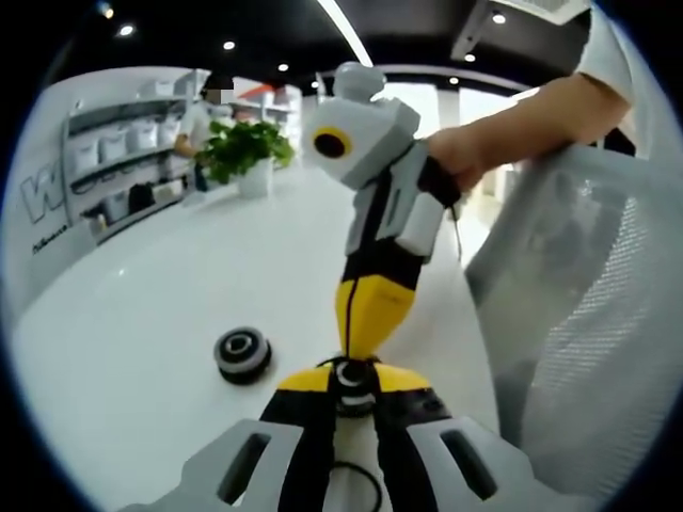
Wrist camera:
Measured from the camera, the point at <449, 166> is 16.0 cm away.
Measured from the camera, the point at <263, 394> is 12.5 cm away.
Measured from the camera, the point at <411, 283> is 11.7 cm away.
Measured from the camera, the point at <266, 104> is 271.0 cm away.
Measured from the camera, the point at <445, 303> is 20.1 cm away.
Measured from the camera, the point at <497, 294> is 20.6 cm away.
